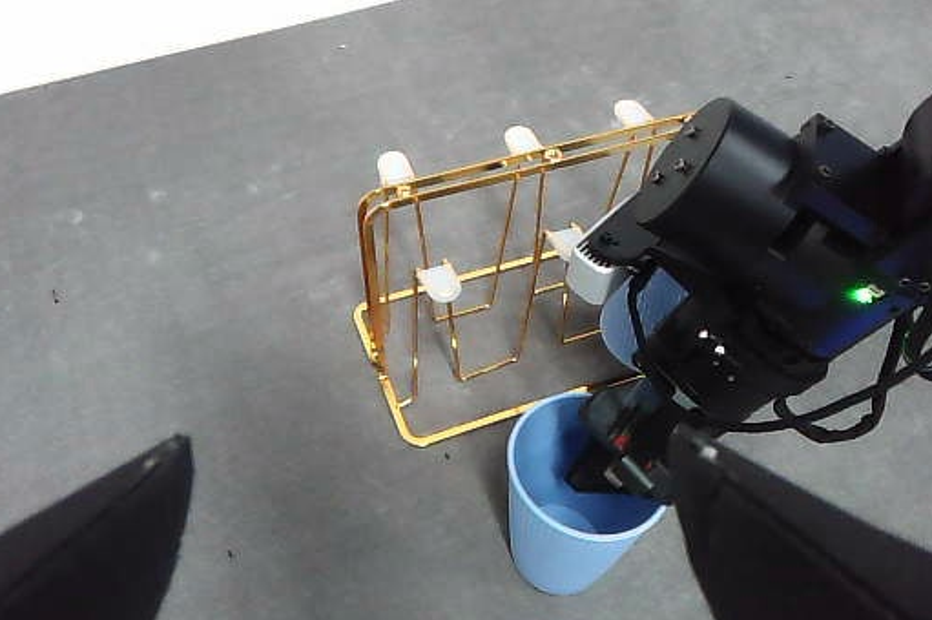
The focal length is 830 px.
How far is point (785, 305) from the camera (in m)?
0.34
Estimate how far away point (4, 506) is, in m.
0.53
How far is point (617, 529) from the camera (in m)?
0.46
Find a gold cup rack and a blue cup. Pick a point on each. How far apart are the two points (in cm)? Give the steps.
Gold cup rack: pixel (533, 163), depth ~ 47.9 cm
Blue cup: pixel (569, 535), depth ~ 40.0 cm
Offset across the image ~ 19.2 cm
Depth offset = 47.9 - 40.0 = 7.9 cm
Total distance = sqrt(offset across the image**2 + depth offset**2) = sqrt(19.2**2 + 7.9**2) = 20.8 cm
